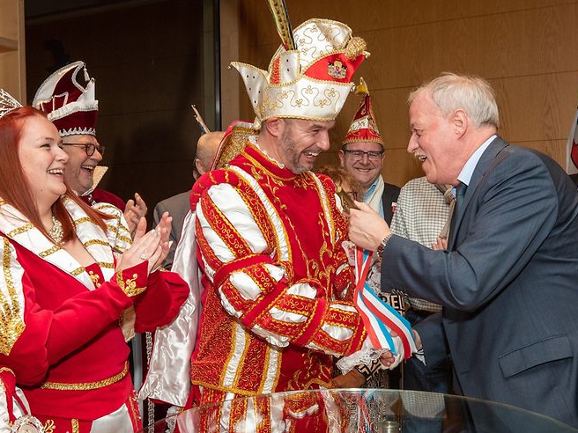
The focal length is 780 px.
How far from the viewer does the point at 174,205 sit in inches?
145

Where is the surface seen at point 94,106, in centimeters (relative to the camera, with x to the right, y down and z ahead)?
(-67, -38, 270)

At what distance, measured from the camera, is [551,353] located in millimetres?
1864

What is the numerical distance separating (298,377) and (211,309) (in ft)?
1.06

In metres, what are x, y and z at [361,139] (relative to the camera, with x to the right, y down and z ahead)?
(0.36, -0.38, 3.91)

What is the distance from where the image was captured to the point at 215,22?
6286 millimetres

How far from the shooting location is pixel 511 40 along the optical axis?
5.33 metres

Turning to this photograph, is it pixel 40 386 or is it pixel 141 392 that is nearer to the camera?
pixel 40 386

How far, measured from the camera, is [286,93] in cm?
226

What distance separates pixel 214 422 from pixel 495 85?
4166 mm

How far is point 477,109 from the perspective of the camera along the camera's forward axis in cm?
202

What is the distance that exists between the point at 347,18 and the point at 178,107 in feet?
4.74

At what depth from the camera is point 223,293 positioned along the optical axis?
212 centimetres

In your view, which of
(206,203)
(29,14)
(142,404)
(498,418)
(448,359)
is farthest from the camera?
(29,14)

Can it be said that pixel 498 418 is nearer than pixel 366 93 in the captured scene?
Yes

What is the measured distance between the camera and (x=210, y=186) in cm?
224

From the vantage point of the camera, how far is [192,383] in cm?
232

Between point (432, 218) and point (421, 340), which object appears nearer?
point (421, 340)

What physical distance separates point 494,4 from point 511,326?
3.95 metres

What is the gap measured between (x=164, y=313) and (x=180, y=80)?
13.3 ft

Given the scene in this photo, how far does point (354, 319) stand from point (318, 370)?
0.28 m

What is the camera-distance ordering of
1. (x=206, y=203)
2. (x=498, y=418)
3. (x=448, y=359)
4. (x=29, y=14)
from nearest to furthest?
(x=498, y=418)
(x=206, y=203)
(x=448, y=359)
(x=29, y=14)

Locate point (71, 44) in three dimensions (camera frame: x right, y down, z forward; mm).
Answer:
(-1385, -1097, 5012)
